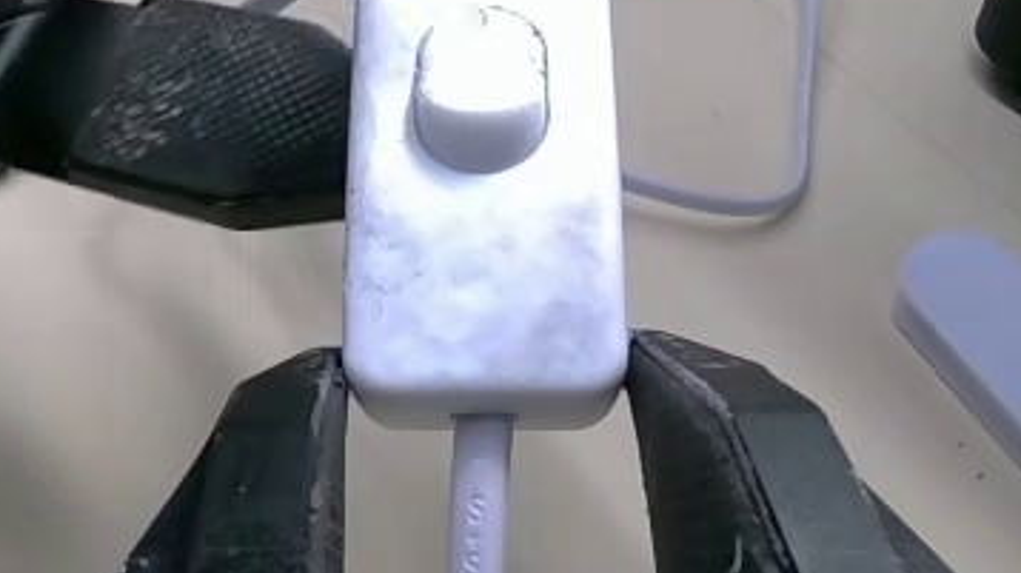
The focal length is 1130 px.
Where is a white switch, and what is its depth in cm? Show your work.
Location: (480, 178)
Edges: (349, 148), (617, 148)
Size in pixels = 617 - 349 = 268 px
Physical size ≈ 2.5 cm
Depth = focal length · physical size / size in pixels = 1130 · 2.5 / 268 = 10.5 cm
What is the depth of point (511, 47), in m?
0.10
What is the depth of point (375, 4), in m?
0.11
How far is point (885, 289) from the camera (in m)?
0.25
